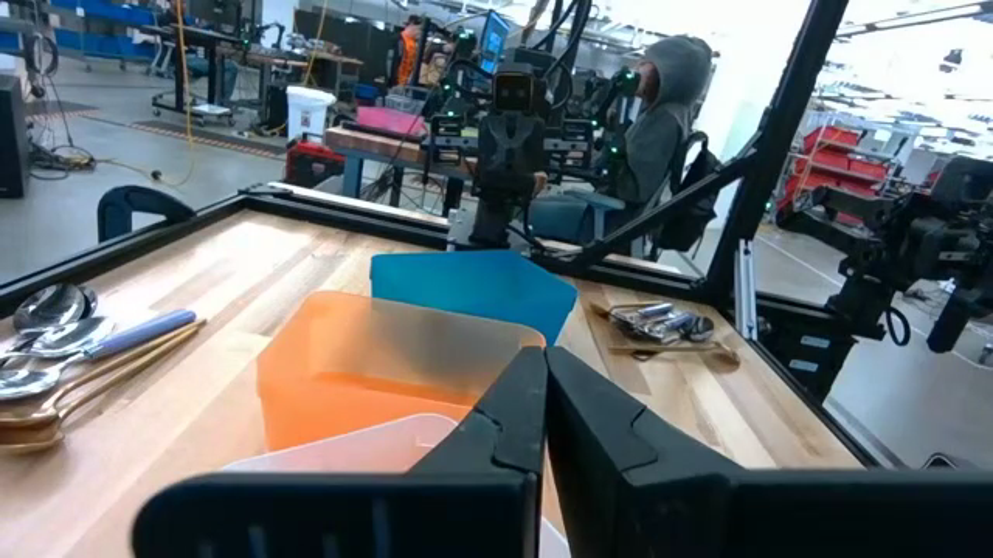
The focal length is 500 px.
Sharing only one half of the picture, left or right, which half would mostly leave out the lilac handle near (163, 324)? right
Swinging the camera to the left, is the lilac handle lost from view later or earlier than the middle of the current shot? later
